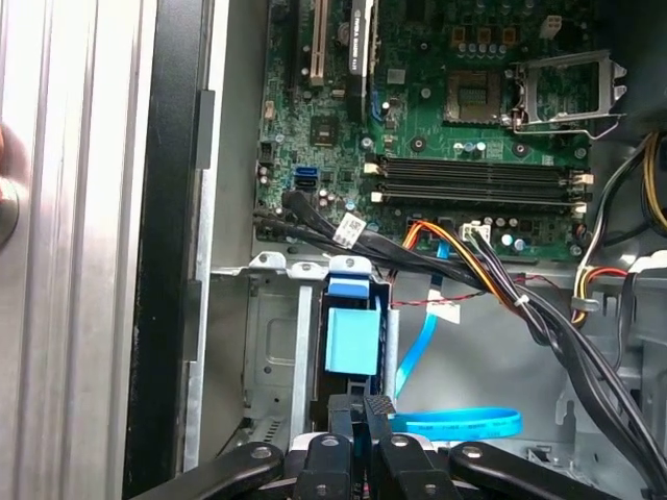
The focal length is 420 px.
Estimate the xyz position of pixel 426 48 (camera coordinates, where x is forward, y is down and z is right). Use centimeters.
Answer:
(31.0, -15.6, 7.2)

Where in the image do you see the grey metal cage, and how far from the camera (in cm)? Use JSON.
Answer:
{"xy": [269, 350], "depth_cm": 32.7}

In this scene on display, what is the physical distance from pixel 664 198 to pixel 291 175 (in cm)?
28.1

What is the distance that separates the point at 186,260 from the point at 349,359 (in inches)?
2.99

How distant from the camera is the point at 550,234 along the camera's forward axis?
0.988 feet

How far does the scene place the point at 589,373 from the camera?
0.685ft

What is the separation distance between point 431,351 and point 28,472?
0.347 m

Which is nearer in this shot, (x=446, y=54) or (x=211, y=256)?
(x=211, y=256)

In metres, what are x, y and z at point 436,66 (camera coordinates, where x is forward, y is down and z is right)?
(0.309, -0.142, 0.079)

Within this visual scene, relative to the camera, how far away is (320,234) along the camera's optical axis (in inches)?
9.99

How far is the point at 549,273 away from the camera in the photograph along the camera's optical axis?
30.8 centimetres

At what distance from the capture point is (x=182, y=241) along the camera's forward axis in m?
0.158

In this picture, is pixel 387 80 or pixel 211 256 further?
pixel 387 80

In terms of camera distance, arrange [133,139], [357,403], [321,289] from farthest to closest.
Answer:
[133,139], [321,289], [357,403]

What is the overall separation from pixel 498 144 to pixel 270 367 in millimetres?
243

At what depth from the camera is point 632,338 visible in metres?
0.243

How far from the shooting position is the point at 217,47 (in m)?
0.165

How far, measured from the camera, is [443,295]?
26.8 centimetres
